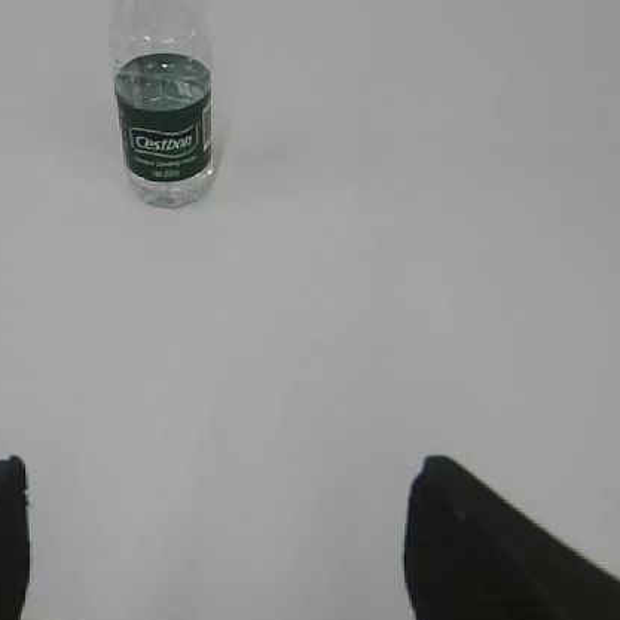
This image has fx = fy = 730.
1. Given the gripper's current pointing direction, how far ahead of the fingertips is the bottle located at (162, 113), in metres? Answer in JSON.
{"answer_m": 0.340}
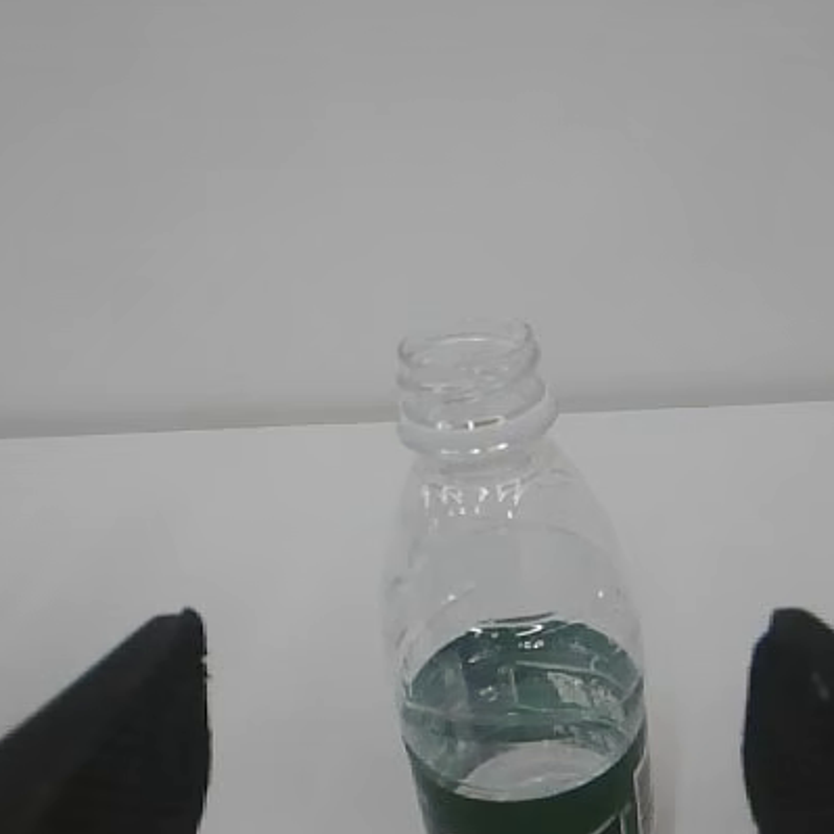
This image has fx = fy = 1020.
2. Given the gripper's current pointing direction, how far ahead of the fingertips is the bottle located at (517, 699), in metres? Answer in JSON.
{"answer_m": 0.075}
